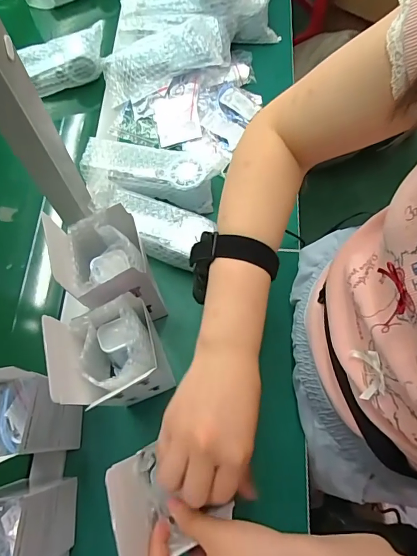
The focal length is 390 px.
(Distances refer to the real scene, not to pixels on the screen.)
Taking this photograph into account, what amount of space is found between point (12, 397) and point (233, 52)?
2.155 ft

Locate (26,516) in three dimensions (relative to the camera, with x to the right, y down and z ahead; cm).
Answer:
(-16.2, 21.1, 34.1)

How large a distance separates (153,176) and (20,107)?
24.8cm

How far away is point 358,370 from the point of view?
1.132ft

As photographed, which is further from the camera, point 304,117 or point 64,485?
point 64,485

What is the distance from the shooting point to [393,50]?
0.769ft

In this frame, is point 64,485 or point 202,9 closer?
point 64,485

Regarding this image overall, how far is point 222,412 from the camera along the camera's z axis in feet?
0.903

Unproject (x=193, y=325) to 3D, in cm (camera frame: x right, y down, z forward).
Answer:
(-2.4, 6.6, 55.5)

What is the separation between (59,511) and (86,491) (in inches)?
3.03

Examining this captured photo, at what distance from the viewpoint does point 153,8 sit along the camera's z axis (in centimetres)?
64.4

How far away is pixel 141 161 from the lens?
556 millimetres

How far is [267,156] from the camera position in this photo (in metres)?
0.334

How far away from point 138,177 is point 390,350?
0.405m

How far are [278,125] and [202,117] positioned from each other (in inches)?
13.78

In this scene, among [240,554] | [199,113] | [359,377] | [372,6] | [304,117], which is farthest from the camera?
[372,6]

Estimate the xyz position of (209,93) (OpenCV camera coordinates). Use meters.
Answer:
(0.000, -0.312, 0.647)

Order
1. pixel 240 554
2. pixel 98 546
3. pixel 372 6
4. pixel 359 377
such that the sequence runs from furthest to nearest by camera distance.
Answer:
pixel 372 6, pixel 98 546, pixel 359 377, pixel 240 554

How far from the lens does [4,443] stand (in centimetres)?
35.3

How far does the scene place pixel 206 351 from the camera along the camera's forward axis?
0.306 m

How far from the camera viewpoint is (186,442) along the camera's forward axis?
27.3 centimetres

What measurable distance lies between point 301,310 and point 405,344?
19.5cm

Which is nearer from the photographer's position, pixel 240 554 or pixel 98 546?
pixel 240 554
